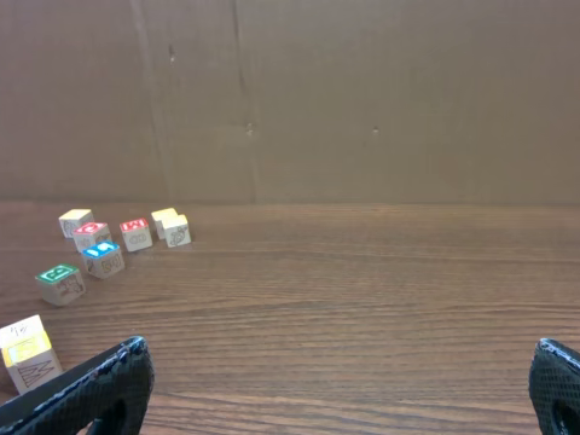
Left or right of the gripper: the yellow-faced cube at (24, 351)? left
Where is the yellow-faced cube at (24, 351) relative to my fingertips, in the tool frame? 0.250 m left, 0.154 m down and 0.162 m forward
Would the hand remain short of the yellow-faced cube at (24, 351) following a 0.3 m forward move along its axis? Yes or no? No
